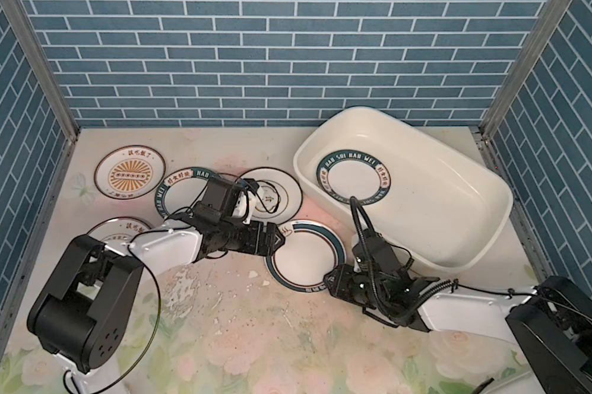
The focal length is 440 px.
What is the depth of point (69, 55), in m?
1.088
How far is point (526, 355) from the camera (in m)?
0.483
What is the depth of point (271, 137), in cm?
122.6
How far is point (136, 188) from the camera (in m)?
1.094
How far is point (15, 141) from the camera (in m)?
0.992
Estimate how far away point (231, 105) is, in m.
1.214
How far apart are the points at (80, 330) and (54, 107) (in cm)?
86.9
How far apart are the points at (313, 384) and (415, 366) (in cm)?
20.1
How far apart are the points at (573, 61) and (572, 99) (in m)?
0.083
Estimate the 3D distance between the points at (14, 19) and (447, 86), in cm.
107.0
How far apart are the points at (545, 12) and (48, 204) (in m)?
1.286
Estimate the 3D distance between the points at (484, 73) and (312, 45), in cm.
46.4
